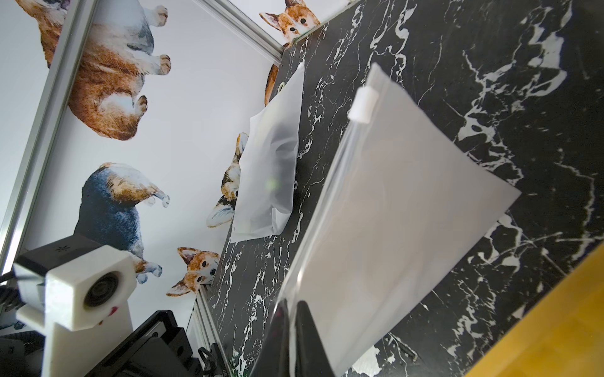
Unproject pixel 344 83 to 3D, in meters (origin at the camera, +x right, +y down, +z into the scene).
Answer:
(0.086, -0.170, 0.357)

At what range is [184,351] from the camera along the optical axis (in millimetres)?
177

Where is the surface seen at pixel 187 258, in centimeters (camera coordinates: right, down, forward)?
(-32.1, 18.9, 63.9)

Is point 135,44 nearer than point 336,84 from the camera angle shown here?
No

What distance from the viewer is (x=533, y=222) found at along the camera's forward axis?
0.508 feet

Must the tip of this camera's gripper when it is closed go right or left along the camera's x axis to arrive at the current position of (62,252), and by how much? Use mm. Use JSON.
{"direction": "left", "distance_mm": 117}

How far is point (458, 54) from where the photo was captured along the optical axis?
0.224 m

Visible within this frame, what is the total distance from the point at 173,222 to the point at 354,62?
578 mm

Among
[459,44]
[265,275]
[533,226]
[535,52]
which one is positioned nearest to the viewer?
[533,226]

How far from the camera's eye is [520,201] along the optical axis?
0.162m

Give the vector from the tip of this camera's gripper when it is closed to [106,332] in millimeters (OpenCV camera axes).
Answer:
(-115, 30, 33)

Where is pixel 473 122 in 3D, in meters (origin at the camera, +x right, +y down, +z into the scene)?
(0.170, -0.060, 0.199)

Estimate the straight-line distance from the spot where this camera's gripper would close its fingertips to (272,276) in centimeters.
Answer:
30.9

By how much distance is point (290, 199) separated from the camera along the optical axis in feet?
1.219

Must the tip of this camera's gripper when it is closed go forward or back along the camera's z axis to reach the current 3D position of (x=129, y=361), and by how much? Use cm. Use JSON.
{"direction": "forward", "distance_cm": 3.8}

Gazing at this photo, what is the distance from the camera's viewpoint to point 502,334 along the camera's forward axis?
154mm

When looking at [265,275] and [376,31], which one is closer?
[376,31]

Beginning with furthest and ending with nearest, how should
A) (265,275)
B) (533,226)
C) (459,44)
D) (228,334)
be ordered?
(228,334) > (265,275) > (459,44) > (533,226)

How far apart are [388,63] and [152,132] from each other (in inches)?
21.25

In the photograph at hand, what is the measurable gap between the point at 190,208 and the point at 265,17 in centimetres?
52.7

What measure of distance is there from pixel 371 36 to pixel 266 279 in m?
0.425

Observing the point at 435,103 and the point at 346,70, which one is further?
the point at 346,70

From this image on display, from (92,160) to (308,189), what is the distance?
0.500m

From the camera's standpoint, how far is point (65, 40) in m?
0.409

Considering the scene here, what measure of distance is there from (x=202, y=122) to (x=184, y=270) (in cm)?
41.5

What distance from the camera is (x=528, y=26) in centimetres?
18.4

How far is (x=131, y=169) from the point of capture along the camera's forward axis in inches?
20.51
